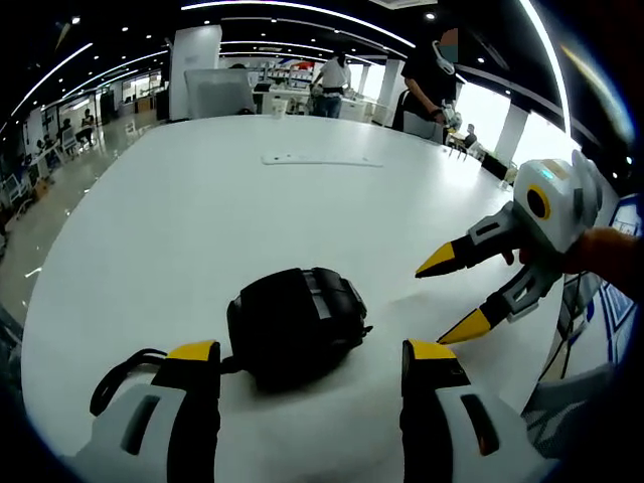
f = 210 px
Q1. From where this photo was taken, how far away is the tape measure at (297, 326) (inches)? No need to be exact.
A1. 4 in.

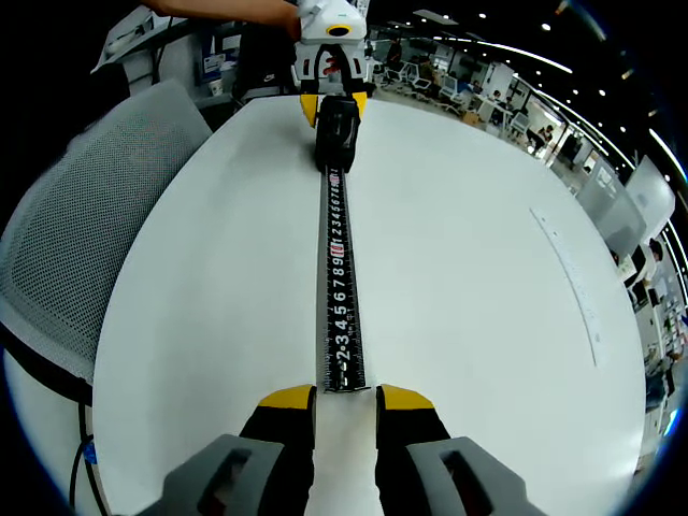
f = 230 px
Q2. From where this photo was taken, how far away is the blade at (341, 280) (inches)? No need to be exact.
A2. 6 in.

